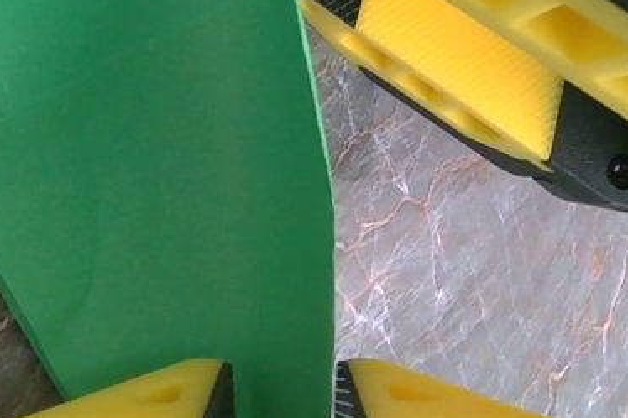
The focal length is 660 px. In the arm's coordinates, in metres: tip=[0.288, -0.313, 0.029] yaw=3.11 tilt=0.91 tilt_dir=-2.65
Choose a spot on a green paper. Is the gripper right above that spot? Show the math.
Green paper: pixel (170, 214)
Where the gripper would land: (284, 388)
Gap right in the image: about -0.016 m
Gap up in the image: about 0.027 m
Image right, in the arm's axes = (cos(yaw), sin(yaw)) = (cos(3.11), sin(3.11)) = (-1.000, 0.032)
Image up, in the arm's axes = (-sin(yaw), cos(yaw)) = (-0.032, -1.000)
Move = gap right * image right + gap up * image up = -0.016 * (-1.000, 0.032) + 0.027 * (-0.032, -1.000) = (0.015, -0.028) m
Target = tip + move = (0.288, -0.313) + (0.015, -0.028) = (0.303, -0.341) m
Length of the move = sqrt(0.015^2 + (-0.028)^2) = 0.032 m
Lined up (within 0.02 m)? 0.032 >= 0.02, so no
